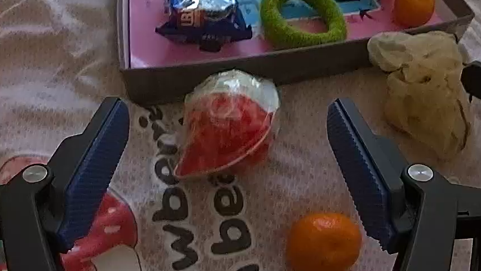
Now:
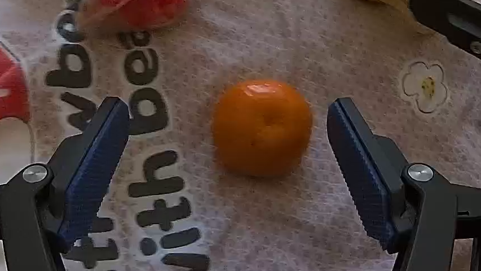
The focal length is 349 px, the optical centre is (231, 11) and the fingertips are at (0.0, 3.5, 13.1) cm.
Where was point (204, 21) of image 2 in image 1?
[276, 160]
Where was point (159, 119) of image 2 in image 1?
[244, 241]
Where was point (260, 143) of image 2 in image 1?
[326, 262]
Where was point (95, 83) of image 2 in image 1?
[190, 215]
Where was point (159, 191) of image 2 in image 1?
out of view
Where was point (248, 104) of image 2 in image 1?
[318, 237]
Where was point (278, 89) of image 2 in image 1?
[339, 222]
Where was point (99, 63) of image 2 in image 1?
[193, 200]
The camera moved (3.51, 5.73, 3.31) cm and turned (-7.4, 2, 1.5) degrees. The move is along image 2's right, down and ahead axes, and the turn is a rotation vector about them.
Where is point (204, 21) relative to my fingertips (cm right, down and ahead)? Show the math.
Same point in image 1: (276, 160)
Lens distortion: too large to triangulate
Depth by eye ≈ 17.1 cm
Right of the camera = (x − centre x) × depth / focal length = (204 − 231) × 17.1 / 349 = -1.3 cm
Down from the camera = (y − centre y) × depth / focal length = (21 − 11) × 17.1 / 349 = 0.5 cm
From the fingertips = (right, down, depth) − fingertips = (-1.3, 0.5, 17.1) − (0.0, 3.5, 13.1) = (-1.3, -3.0, 4.0) cm
Between the fingers? no
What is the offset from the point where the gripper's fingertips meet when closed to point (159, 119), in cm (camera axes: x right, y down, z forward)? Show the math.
Same point in image 1: (244, 241)
Lens distortion: too large to triangulate
Depth by eye ≈ 14.1 cm
Right of the camera ≈ -3.1 cm
Down from the camera ≈ 4.6 cm
From the fingertips = (right, down, depth) − fingertips = (-3.1, 4.6, 14.1) − (0.0, 3.5, 13.1) = (-3.1, 1.1, 1.0) cm
Between the fingers? maybe
